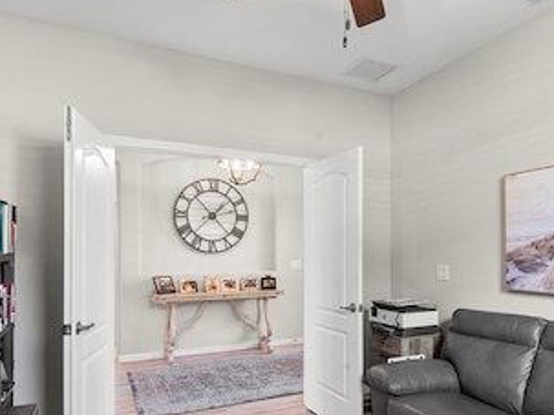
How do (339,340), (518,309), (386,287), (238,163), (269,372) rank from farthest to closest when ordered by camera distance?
(238,163) > (269,372) > (386,287) > (339,340) > (518,309)

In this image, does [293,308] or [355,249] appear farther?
[293,308]

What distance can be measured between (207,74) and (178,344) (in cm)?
362

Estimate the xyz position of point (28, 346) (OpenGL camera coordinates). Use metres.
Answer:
(-1.50, -0.88, -2.74)

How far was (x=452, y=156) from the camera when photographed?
128 inches

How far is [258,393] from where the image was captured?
12.7ft

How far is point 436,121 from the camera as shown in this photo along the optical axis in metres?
3.47

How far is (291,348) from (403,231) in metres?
2.89

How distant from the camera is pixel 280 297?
620 centimetres

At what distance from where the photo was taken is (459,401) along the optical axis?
2.34 metres

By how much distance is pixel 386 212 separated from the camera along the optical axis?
3.92 m

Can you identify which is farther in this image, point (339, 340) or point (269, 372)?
point (269, 372)

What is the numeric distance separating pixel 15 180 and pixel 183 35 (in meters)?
1.42

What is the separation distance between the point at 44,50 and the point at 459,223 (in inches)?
119

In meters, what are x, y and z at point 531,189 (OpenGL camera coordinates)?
(1.60, 0.10, -2.59)

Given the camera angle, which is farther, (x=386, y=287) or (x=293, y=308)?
(x=293, y=308)

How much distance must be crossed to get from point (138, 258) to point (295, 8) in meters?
3.94

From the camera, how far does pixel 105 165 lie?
287cm

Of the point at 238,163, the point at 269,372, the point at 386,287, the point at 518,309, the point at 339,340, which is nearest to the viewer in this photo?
the point at 518,309

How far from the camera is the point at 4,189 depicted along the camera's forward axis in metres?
2.83

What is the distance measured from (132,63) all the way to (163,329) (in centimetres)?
350

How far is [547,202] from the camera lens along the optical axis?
2493 mm

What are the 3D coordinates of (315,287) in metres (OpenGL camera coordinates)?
(0.34, -0.68, -3.51)
